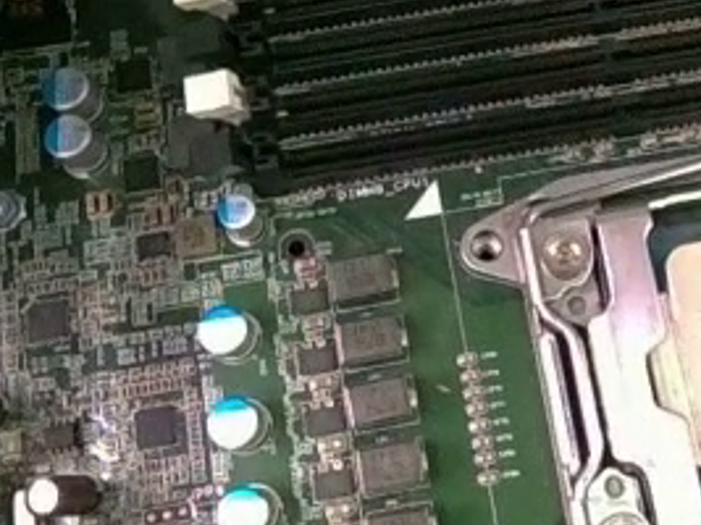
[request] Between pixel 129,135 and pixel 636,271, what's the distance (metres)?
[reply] ~0.092 metres
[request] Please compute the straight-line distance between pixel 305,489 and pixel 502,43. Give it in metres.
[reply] ~0.084 metres
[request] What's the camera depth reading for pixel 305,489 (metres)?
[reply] ~0.173 metres
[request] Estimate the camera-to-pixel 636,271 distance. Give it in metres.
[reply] ~0.168 metres
